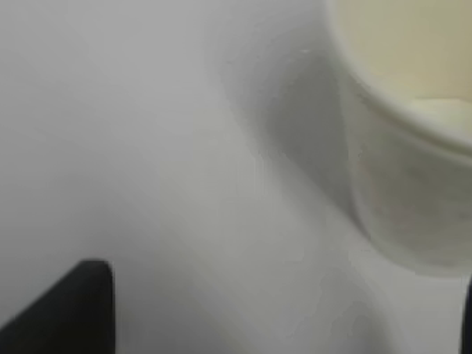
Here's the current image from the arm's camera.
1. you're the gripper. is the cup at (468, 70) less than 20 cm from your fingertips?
yes
